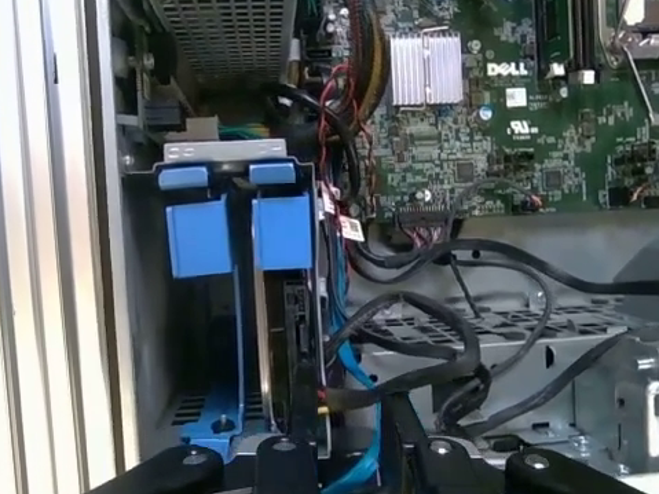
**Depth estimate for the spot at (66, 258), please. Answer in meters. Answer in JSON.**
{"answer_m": 0.338}

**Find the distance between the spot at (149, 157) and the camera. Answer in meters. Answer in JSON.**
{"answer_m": 0.208}

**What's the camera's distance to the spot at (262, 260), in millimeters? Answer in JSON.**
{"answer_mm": 199}

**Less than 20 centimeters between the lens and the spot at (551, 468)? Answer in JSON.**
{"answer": true}

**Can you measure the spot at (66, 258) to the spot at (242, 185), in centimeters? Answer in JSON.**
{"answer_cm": 18.9}

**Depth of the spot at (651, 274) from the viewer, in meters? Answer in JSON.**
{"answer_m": 0.299}

